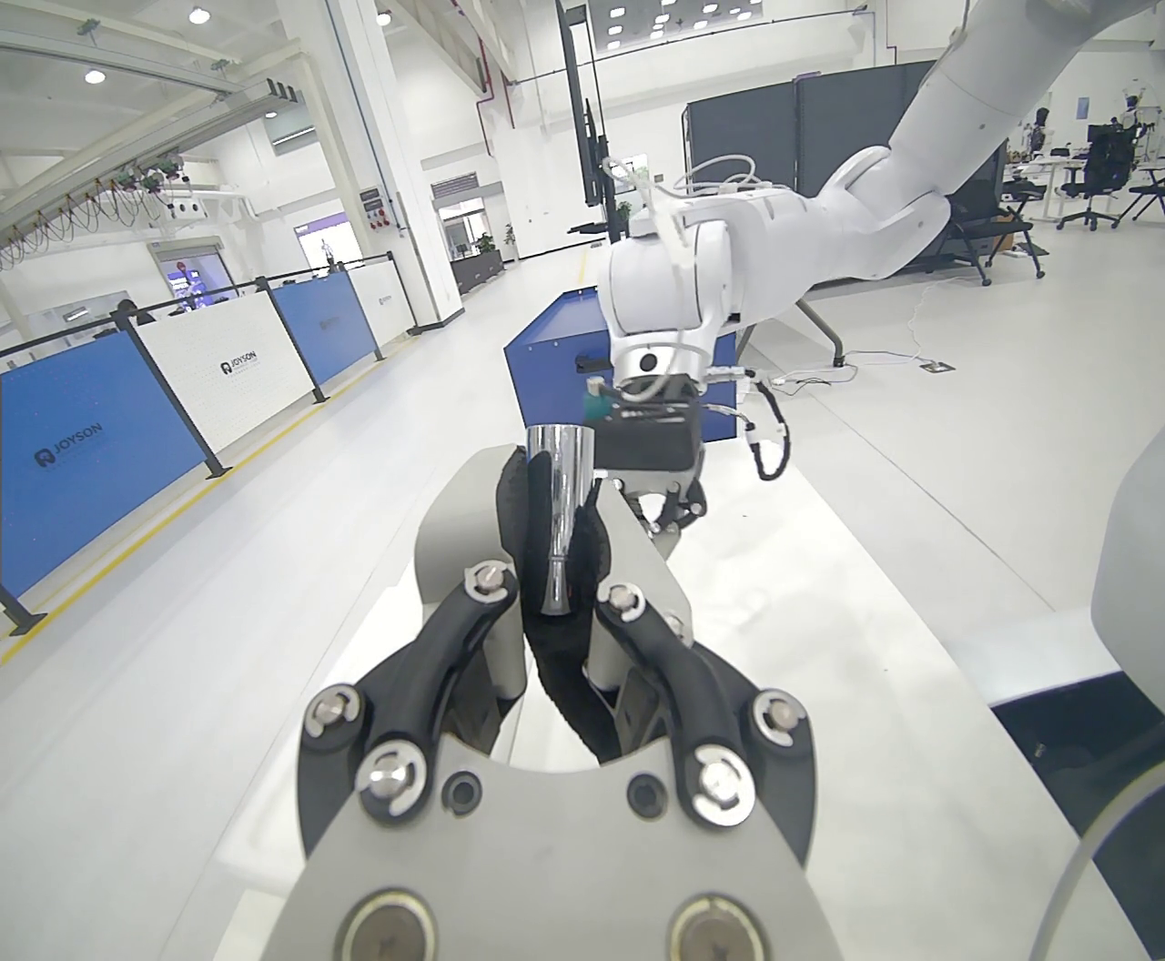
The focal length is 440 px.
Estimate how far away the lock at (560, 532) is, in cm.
12.2
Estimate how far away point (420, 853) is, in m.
0.05
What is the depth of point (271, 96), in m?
4.18
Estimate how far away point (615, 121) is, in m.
5.62
